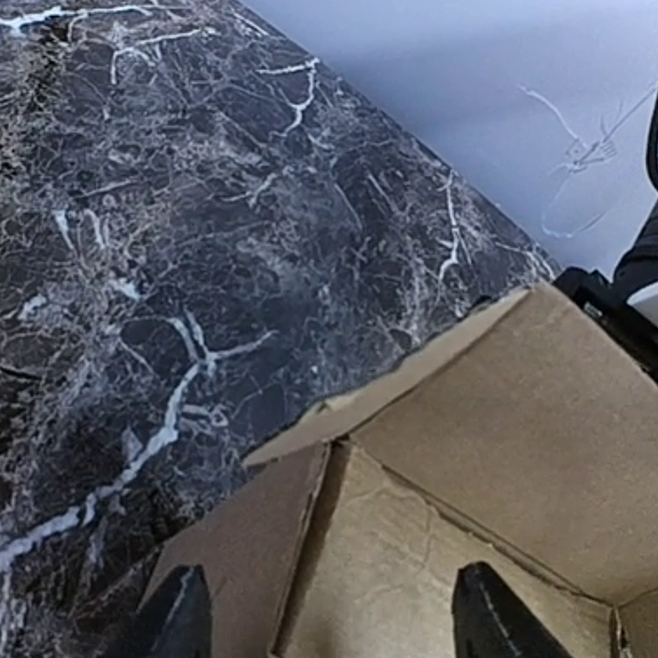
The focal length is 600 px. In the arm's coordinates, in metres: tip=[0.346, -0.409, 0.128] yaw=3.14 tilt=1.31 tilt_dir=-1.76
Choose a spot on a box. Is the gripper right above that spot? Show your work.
Box: at (519, 447)
Going straight down, the gripper lands at: (302, 609)
Error right in the image ≈ 0.040 m
Error up in the image ≈ 0.034 m
Image right, in the arm's axes = (cos(yaw), sin(yaw)) = (cos(3.14), sin(3.14)) = (-1.000, 0.002)
Image up, in the arm's axes = (-sin(yaw), cos(yaw)) = (-0.002, -1.000)
Move = error right × image right + error up × image up = 0.040 × (-1.000, 0.002) + 0.034 × (-0.002, -1.000) = (-0.040, -0.034) m
Target = tip + move = (0.346, -0.409) + (-0.040, -0.034) = (0.306, -0.443) m
Distance to move = √((-0.040)² + (-0.034)²) = 0.052 m
Lined up (within 0.02 m)? 0.052 ≥ 0.02, so no
